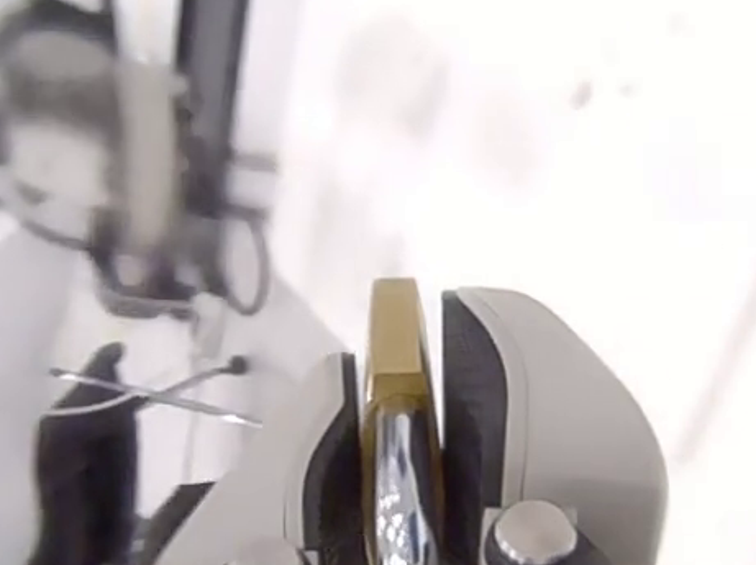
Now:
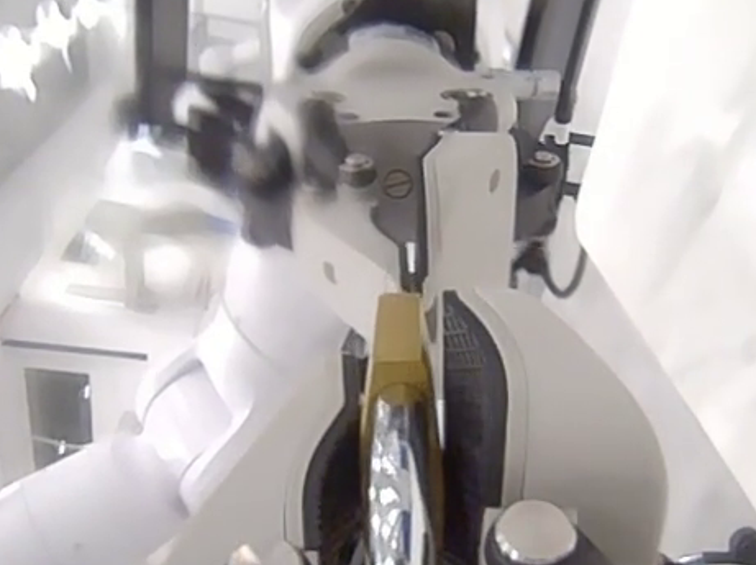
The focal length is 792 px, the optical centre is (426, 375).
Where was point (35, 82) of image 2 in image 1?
out of view
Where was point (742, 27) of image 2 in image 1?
[398, 75]
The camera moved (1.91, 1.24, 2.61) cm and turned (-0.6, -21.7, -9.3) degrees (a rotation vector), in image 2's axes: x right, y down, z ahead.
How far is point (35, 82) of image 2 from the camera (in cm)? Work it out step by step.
Match in image 1: out of view, so can't triangulate
Estimated depth ≈ 546.5 cm
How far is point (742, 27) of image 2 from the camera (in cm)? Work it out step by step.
Match in image 1: (398, 75)
Lens distortion: too large to triangulate
Estimated depth ≈ 39.0 cm
